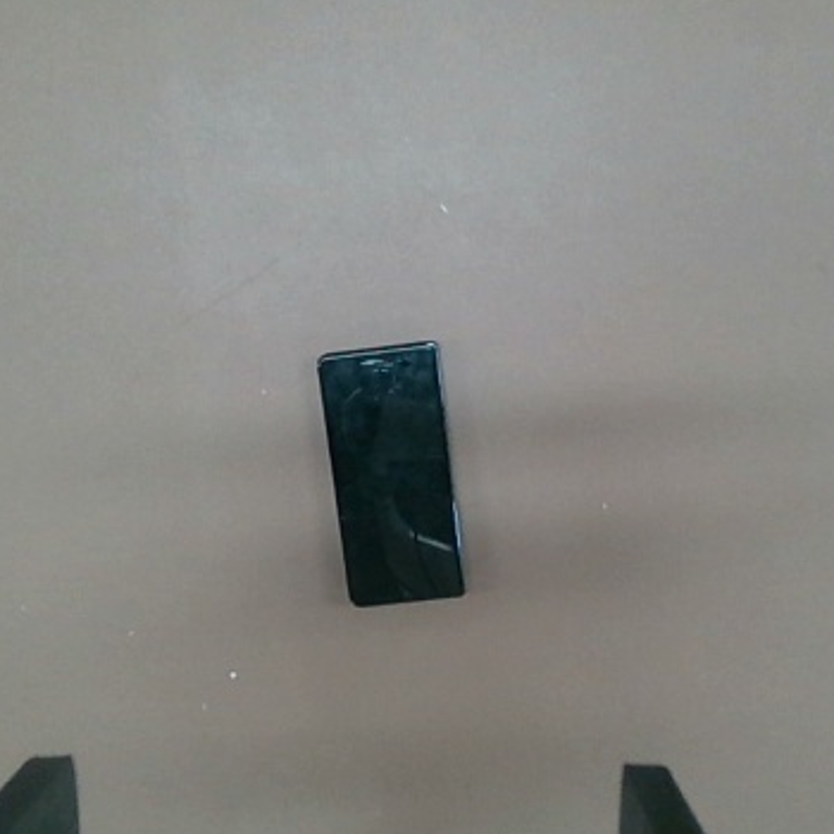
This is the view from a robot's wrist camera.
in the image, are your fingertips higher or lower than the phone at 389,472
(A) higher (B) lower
B
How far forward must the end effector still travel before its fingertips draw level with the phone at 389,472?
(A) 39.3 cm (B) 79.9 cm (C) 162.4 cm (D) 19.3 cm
A
